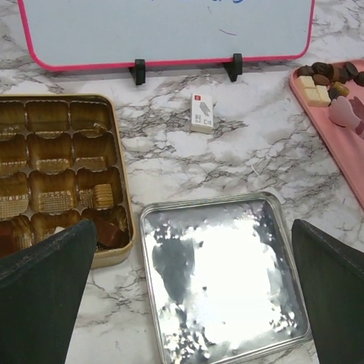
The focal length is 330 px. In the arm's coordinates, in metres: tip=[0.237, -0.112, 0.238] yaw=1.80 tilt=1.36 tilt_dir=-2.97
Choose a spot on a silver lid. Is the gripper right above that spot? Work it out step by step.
Silver lid: pixel (222, 281)
Spot straight below the gripper: (138, 301)
Error right in the picture ≈ 0.093 m
Error up in the picture ≈ 0.025 m
Picture right, in the arm's axes = (cos(yaw), sin(yaw)) = (cos(1.80), sin(1.80)) = (-0.227, 0.974)
Picture up, in the arm's axes = (-sin(yaw), cos(yaw)) = (-0.974, -0.227)
Move = error right × picture right + error up × picture up = 0.093 × (-0.227, 0.974) + 0.025 × (-0.974, -0.227) = (-0.045, 0.085) m
Target = tip + move = (0.237, -0.112) + (-0.045, 0.085) = (0.192, -0.027) m
Length of the move = √((-0.045)² + 0.085²) = 0.096 m
Lined up (within 0.02 m)? 0.096 ≥ 0.02, so no
